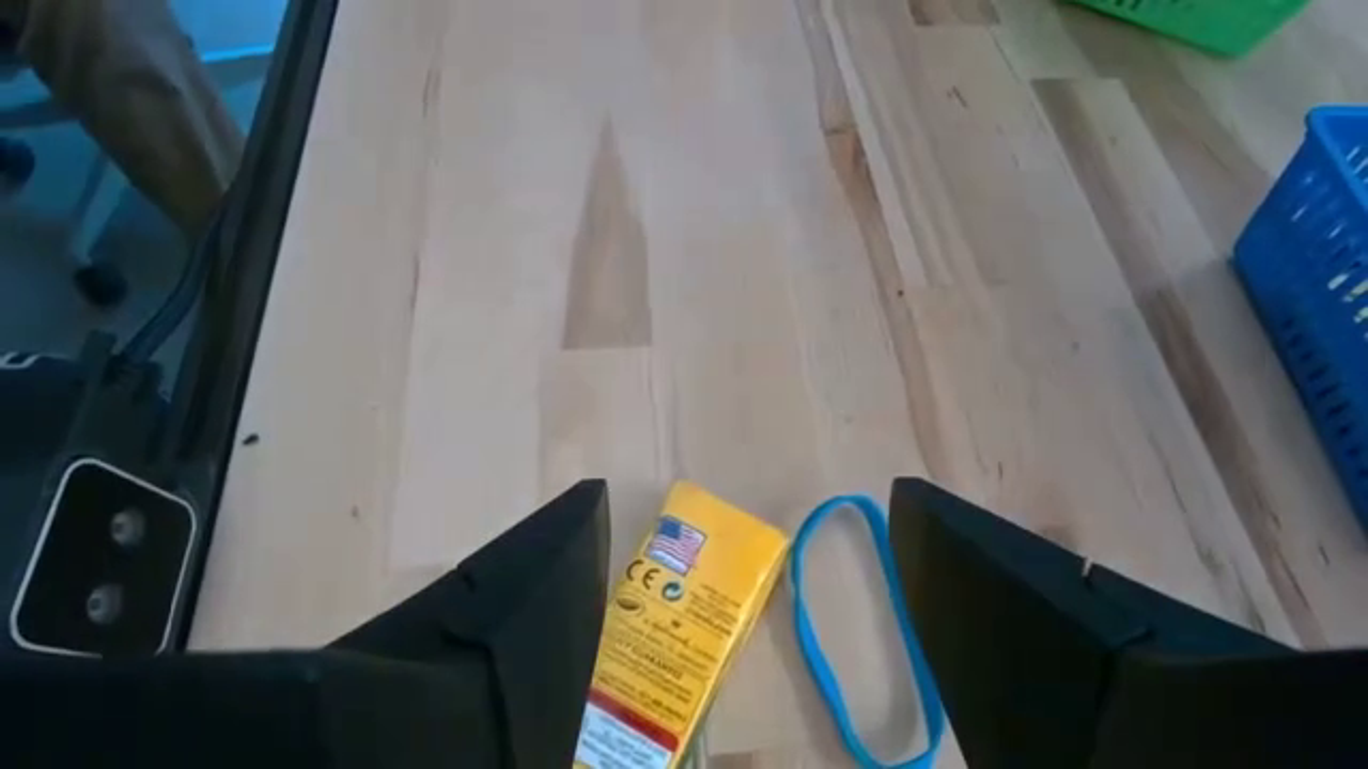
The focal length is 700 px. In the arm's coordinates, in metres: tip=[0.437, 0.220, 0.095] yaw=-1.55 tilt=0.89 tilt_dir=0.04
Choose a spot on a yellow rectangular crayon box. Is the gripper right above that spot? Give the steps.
Yellow rectangular crayon box: pixel (695, 586)
Spot straight below the gripper: (745, 618)
Error right in the picture ≈ -0.014 m
Error up in the picture ≈ 0.008 m
Picture right, in the arm's axes = (cos(yaw), sin(yaw)) = (cos(-1.55), sin(-1.55)) = (0.021, -1.000)
Picture up, in the arm's axes = (-sin(yaw), cos(yaw)) = (1.000, 0.021)
Move = error right × picture right + error up × picture up = -0.014 × (0.021, -1.000) + 0.008 × (1.000, 0.021) = (0.008, 0.014) m
Target = tip + move = (0.437, 0.220) + (0.008, 0.014) = (0.445, 0.234) m
Length of the move = √(0.008² + 0.014²) = 0.016 m
Lined up (within 0.02 m)? 0.016 < 0.02, so yes
